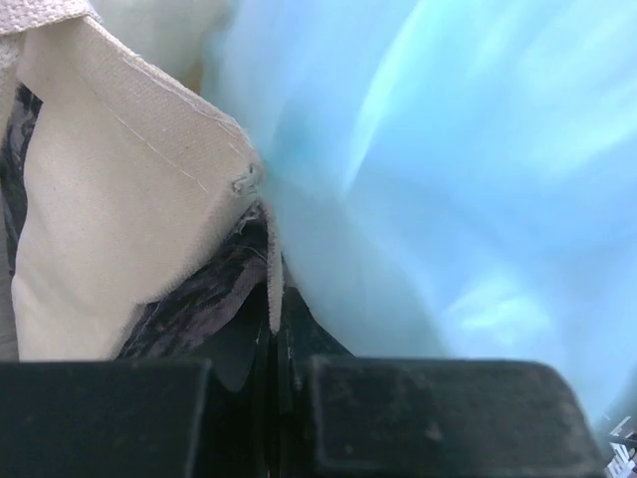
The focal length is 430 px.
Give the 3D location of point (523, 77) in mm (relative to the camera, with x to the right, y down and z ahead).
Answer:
(65, -52, 143)

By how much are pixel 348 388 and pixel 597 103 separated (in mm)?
140

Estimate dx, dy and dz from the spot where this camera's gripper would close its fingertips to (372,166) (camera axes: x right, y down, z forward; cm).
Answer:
(3.5, -4.4, 0.5)

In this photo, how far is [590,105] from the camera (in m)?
0.14

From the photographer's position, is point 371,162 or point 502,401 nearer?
point 502,401

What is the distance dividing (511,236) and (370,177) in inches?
2.20

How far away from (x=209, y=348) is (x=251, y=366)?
0.042ft

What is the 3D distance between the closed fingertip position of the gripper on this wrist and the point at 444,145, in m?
0.08

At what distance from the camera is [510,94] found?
5.70 inches

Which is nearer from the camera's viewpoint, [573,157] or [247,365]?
[247,365]

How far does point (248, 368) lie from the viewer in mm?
76

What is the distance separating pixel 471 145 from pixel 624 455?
0.56 meters

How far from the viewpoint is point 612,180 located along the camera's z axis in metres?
0.14

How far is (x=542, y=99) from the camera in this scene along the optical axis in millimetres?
141

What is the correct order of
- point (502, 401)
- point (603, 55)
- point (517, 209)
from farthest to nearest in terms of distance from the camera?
point (517, 209), point (603, 55), point (502, 401)

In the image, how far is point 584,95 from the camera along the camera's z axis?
13.6 centimetres

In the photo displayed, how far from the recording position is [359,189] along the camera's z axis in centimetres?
15.4

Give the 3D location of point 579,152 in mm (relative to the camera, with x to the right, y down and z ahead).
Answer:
(82, -27, 142)

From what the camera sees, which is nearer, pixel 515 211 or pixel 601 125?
pixel 601 125

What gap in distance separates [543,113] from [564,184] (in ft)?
0.08

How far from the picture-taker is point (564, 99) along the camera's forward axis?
0.14 m

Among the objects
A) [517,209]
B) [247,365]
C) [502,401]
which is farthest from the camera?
[517,209]

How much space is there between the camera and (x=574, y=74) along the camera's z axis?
5.37 inches

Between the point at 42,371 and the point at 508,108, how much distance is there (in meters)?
0.15

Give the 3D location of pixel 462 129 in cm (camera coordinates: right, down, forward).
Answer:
(4.9, -3.7, 15.1)
